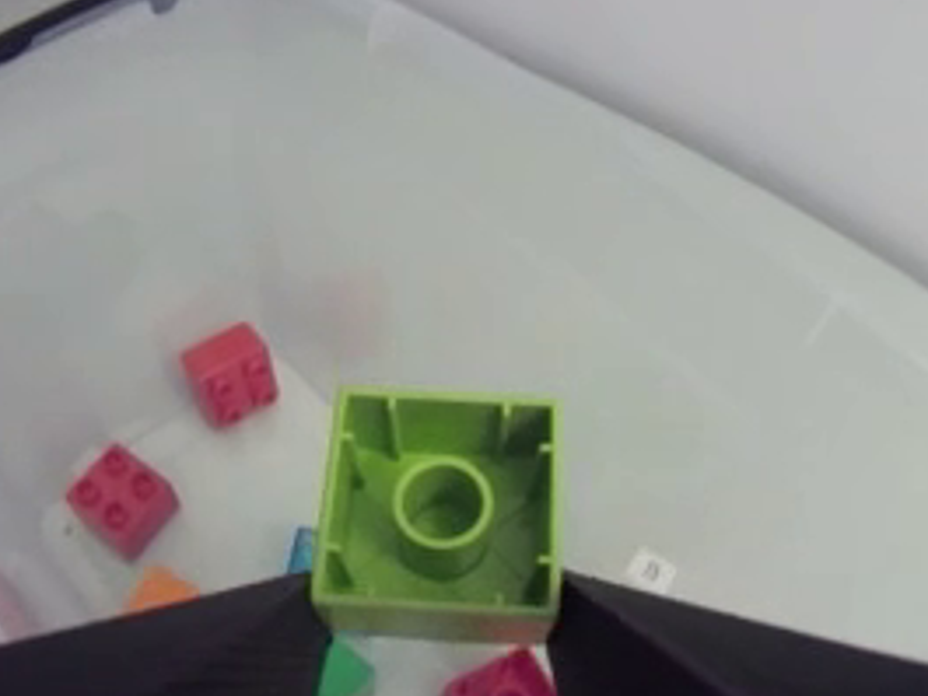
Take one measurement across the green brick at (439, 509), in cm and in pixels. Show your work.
Real size ~ 3.2 cm
Endpoints: (433, 635), (445, 397)
Size in the image = sqrt((445 - 433)**2 + (635 - 397)**2) = 238 px
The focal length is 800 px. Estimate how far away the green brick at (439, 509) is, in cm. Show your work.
Depth = focal length * real size / size in the image = 800 * 3.2 / 238 = 10.8 cm
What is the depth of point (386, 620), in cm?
9.7
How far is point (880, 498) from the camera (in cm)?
16.3
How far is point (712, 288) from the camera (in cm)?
17.4
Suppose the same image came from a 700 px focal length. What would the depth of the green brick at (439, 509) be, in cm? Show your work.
Depth = focal length * real size / size in the image = 700 * 3.2 / 238 = 9.4 cm
